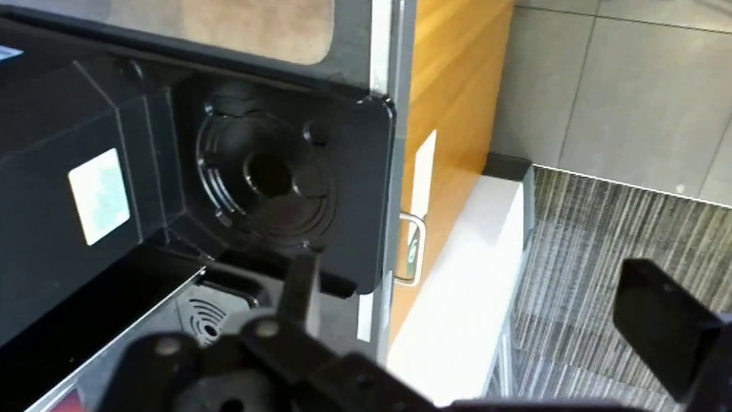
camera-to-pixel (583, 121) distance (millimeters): 1244
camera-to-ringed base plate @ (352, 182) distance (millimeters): 505
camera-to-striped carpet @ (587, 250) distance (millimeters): 1389
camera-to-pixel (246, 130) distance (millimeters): 522
